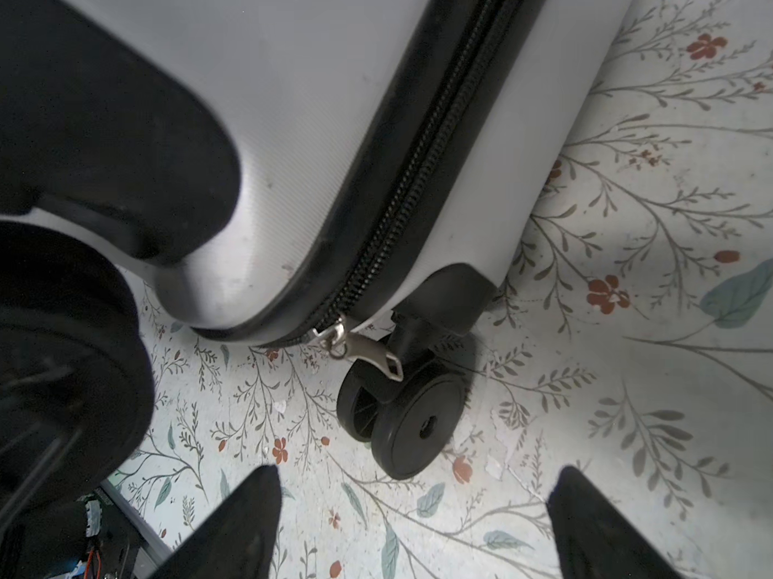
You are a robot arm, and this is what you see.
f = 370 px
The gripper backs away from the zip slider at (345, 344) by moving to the right.
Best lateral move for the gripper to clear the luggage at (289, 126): right.
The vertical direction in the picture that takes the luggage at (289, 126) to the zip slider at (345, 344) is down.
